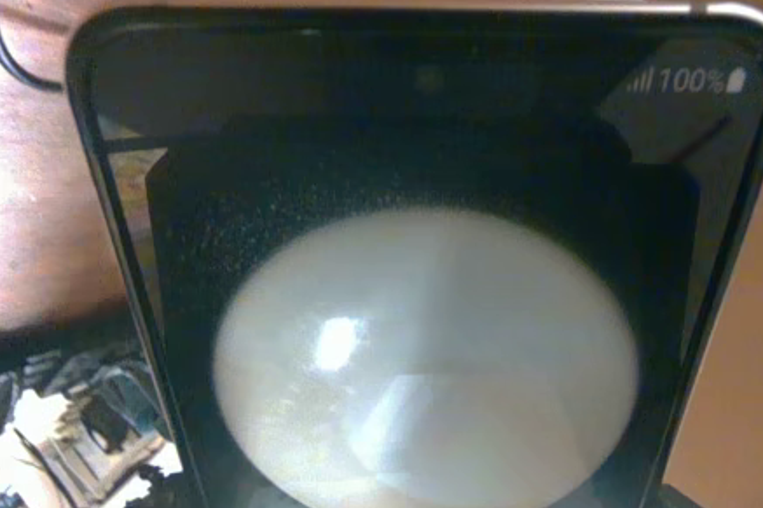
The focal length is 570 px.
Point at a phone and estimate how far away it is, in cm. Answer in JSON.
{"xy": [430, 187], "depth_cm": 6.4}
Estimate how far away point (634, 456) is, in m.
0.082
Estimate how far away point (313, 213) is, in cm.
6.5
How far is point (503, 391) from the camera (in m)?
0.075
